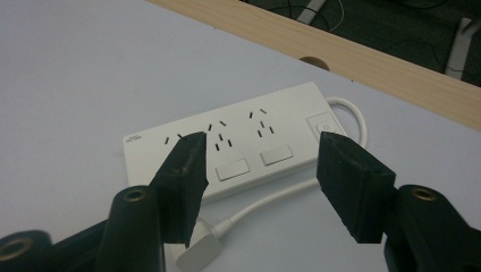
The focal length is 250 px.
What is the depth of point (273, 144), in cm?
23.9
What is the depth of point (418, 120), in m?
0.280
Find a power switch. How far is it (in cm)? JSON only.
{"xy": [278, 154], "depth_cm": 23.3}
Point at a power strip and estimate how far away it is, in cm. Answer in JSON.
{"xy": [262, 130], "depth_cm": 24.6}
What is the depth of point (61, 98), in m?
0.295
